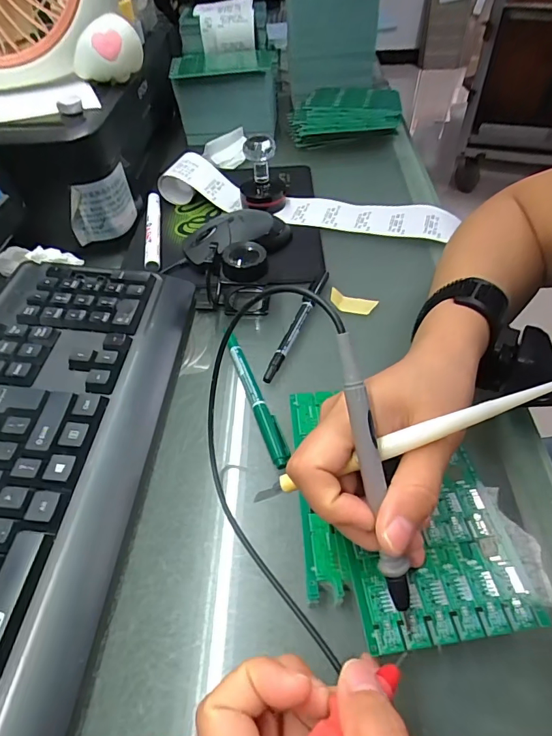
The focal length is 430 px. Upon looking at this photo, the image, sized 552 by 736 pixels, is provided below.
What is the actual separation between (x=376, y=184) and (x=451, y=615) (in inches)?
21.85

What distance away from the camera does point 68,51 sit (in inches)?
16.76

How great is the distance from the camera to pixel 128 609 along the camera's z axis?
0.240 m

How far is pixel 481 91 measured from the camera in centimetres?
176.6

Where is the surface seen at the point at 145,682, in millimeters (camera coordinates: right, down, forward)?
(-66, 159, 218)

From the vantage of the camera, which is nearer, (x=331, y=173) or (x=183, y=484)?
(x=183, y=484)

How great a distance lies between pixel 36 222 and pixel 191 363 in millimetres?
457

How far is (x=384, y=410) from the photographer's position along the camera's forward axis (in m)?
0.208

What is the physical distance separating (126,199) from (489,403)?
42.0 cm

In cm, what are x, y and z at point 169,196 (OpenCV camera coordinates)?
(-13.1, -21.0, 52.9)

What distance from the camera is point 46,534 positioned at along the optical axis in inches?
9.51

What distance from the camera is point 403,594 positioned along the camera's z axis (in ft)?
0.671

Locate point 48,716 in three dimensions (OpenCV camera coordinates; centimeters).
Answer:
(-10.4, 16.0, 19.9)

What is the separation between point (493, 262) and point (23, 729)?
15.20 inches

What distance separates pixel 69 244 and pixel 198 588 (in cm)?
37.1

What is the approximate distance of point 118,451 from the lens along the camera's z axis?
287 millimetres

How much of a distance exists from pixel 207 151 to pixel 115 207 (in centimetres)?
21.4

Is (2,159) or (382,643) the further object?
(2,159)

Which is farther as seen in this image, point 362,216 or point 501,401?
point 362,216

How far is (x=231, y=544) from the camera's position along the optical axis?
0.849 ft

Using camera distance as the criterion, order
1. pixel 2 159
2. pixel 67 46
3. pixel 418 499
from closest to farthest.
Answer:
1. pixel 418 499
2. pixel 2 159
3. pixel 67 46

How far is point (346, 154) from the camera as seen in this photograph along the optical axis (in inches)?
24.15

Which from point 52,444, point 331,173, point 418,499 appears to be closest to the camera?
point 418,499
